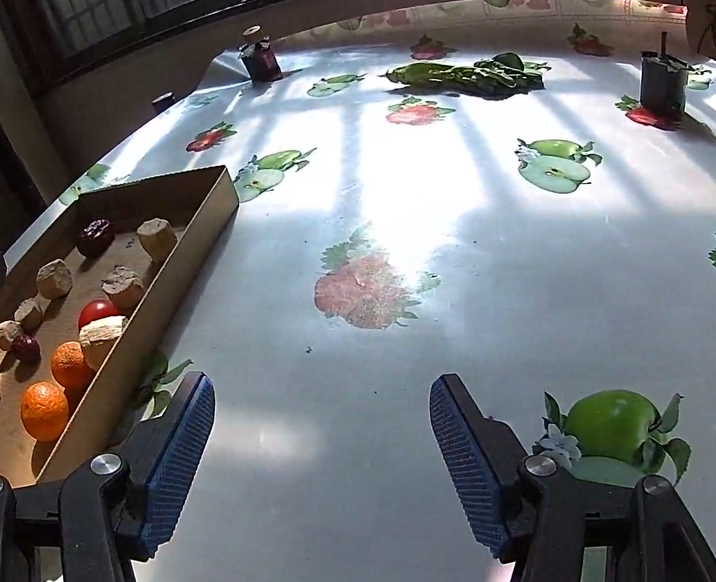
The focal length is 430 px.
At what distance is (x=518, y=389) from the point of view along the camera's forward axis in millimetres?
183

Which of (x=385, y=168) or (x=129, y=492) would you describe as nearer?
(x=129, y=492)

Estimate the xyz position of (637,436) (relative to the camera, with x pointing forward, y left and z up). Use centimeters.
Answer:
(15.0, -12.4, -6.5)

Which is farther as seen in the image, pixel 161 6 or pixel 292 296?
pixel 161 6

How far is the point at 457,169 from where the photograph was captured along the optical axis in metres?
0.32

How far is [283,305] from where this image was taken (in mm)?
252

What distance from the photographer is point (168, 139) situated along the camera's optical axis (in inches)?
21.30

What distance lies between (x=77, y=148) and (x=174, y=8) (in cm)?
86.4

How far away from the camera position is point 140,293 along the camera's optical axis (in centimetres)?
27.3

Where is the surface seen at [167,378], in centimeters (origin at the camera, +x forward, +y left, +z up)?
(22.6, 10.9, -5.2)

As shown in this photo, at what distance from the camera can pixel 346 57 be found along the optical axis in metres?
0.65

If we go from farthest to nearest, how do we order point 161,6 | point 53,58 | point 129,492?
point 53,58 → point 161,6 → point 129,492

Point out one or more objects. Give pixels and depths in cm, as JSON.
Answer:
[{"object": "small dark jar", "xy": [261, 59], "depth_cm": 63.3}, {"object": "table", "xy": [466, 241], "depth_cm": 26.1}, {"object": "dark cup", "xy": [662, 84], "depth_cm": 31.9}]

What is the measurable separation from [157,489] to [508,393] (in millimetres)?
156

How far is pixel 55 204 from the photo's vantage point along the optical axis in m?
0.41

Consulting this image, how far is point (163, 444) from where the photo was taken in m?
0.08

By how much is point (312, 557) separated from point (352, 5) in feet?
4.51

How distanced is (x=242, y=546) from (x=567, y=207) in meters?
0.28
